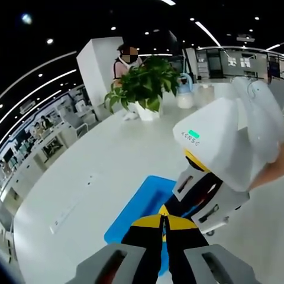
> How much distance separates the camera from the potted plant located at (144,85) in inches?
19.1 inches.
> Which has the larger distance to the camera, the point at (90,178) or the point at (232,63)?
The point at (232,63).
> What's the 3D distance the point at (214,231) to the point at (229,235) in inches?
1.2 inches.
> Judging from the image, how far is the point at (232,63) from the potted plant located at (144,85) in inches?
225.1 inches.
